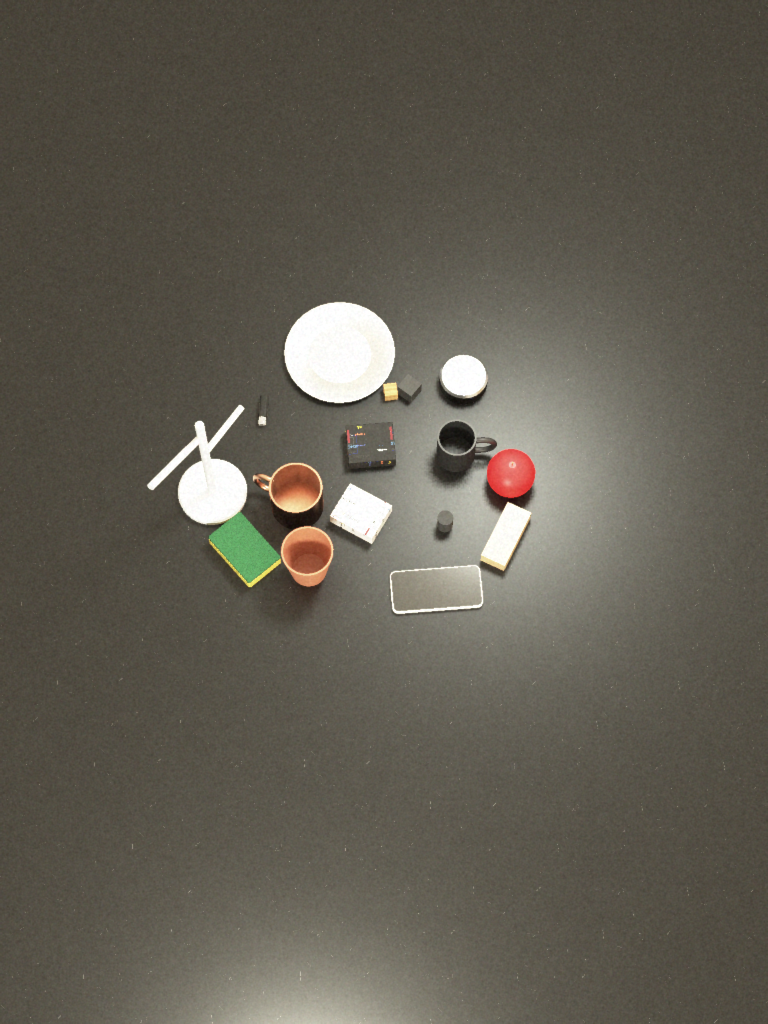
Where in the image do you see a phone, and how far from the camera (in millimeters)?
[436, 589], 3677 millimeters

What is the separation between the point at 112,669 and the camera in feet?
11.923

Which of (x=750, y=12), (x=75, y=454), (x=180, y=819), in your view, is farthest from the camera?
(x=750, y=12)

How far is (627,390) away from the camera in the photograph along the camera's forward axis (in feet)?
12.522

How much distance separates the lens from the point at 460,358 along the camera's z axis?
12.465ft

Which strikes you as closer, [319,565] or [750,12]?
[319,565]

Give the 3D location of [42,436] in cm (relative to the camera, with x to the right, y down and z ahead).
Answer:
(-59.8, -13.2, 378.3)

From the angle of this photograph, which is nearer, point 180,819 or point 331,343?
point 180,819

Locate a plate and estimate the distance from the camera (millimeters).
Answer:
(339, 352), 3837 millimeters

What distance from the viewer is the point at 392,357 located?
382.2 centimetres

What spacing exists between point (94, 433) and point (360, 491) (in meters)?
0.483

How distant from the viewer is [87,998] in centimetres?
344.2

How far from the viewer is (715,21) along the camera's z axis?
13.404 feet

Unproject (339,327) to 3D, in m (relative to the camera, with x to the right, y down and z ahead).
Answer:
(-0.079, -0.329, 3.854)

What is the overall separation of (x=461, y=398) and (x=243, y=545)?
0.463 metres

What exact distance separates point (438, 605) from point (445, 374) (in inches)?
16.46

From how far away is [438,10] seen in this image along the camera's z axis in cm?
409.3

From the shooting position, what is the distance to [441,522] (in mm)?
3690

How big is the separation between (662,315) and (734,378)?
0.173 m
